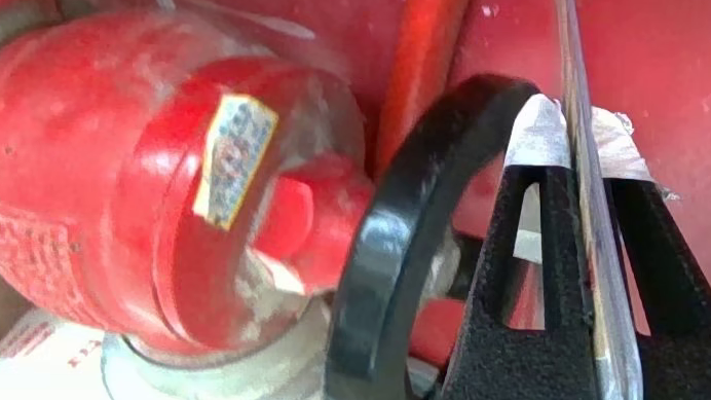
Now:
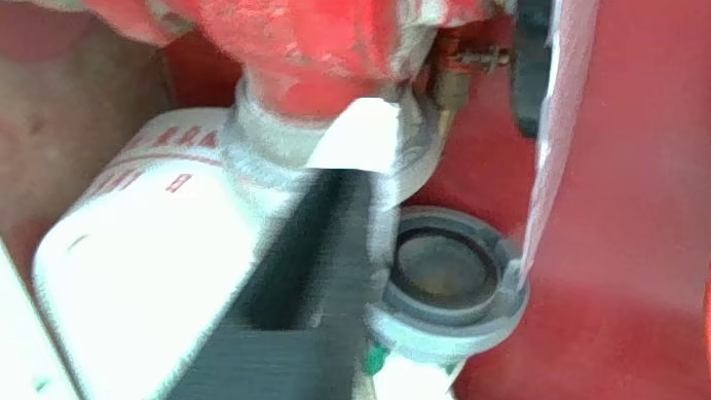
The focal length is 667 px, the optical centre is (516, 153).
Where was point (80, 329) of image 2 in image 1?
out of view
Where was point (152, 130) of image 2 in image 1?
hidden
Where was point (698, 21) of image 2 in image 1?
[685, 235]
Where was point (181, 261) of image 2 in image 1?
out of view
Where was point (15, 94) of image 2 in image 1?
out of view
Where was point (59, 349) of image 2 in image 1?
out of view
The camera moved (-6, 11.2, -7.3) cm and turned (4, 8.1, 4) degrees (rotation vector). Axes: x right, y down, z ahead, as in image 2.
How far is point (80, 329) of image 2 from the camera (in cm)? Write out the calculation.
Same point in image 1: out of view, so can't triangulate
Depth ≈ 37.1 cm
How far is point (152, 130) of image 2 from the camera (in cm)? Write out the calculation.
Same point in image 1: hidden, so can't triangulate
Depth ≈ 39.4 cm
